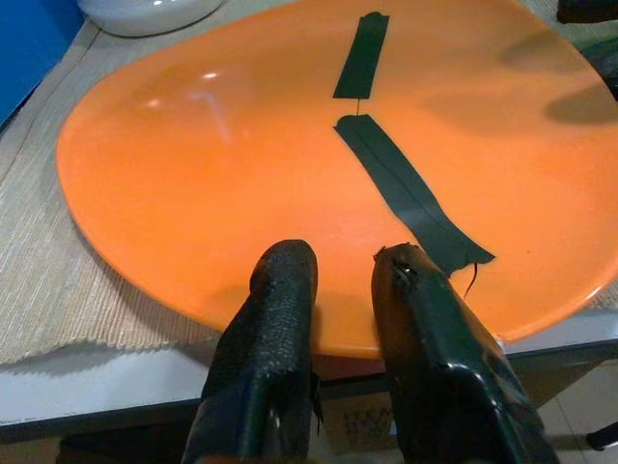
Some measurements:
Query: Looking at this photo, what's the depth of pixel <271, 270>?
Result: ~0.080 m.
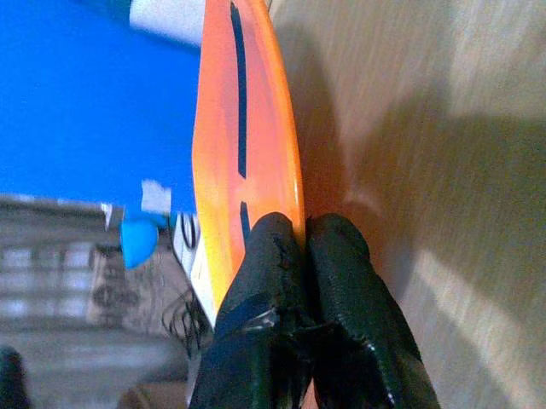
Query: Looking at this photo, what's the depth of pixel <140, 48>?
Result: ~0.327 m.
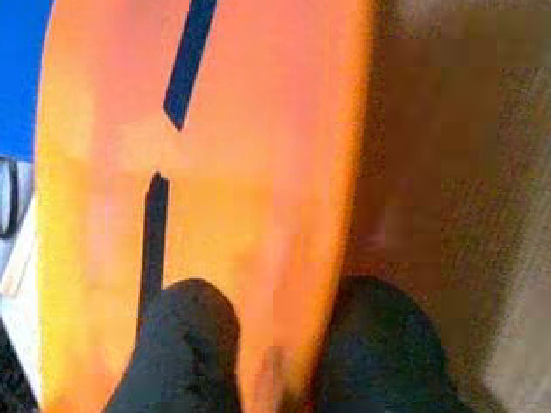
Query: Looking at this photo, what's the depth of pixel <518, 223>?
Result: ~0.099 m.
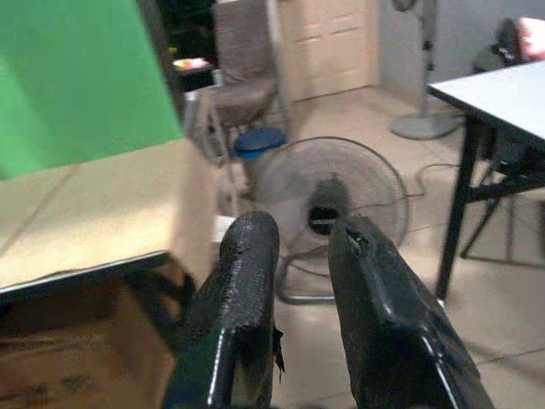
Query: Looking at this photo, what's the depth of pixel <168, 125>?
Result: ~0.633 m.
